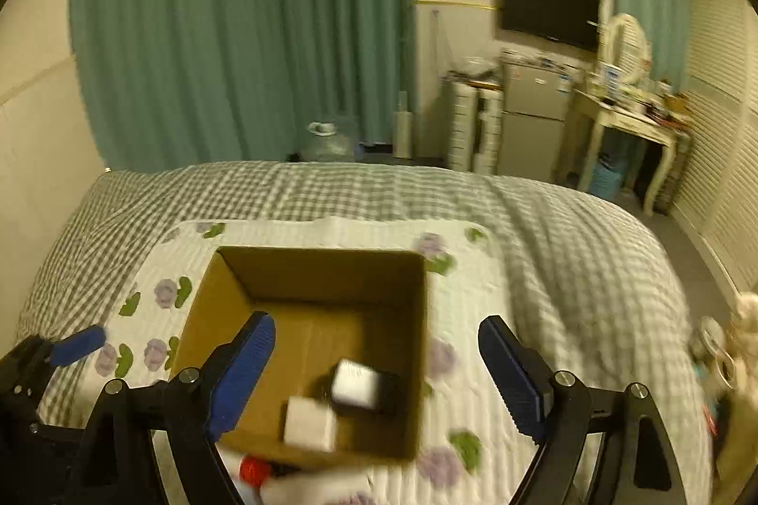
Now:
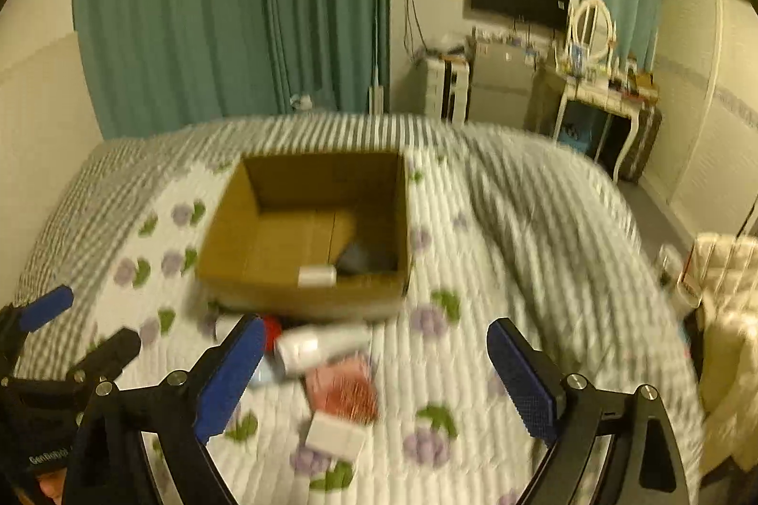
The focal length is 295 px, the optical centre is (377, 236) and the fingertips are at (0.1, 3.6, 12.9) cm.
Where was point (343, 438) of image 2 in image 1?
out of view
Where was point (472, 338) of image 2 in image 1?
[490, 493]
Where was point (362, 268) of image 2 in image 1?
[368, 402]
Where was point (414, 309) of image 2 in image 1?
[425, 449]
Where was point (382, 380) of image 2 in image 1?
out of view
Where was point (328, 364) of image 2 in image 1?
out of view
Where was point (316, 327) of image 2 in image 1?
[307, 475]
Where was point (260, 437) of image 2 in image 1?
out of view
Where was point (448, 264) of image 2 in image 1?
[473, 397]
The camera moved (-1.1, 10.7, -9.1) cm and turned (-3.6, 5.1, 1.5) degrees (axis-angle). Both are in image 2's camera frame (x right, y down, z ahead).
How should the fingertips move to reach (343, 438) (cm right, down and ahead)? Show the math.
In image 1: out of view, so can't triangulate
Depth ≈ 22.6 cm
Right of the camera ≈ -3.1 cm
Down from the camera ≈ 18.8 cm
Offset = (right, down, depth) - fingertips = (-3.1, 18.8, 22.6) - (0.1, 3.6, 12.9) = (-3.2, 15.2, 9.7) cm
Between the fingers? no
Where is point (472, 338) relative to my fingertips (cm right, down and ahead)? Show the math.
In image 1: (490, 493)
Lens distortion: too large to triangulate
Depth ≈ 29.1 cm
Right of the camera ≈ 10.2 cm
Down from the camera ≈ 11.0 cm
Offset = (right, down, depth) - fingertips = (10.2, 11.0, 29.1) - (0.1, 3.6, 12.9) = (10.1, 7.4, 16.2) cm
Between the fingers? no
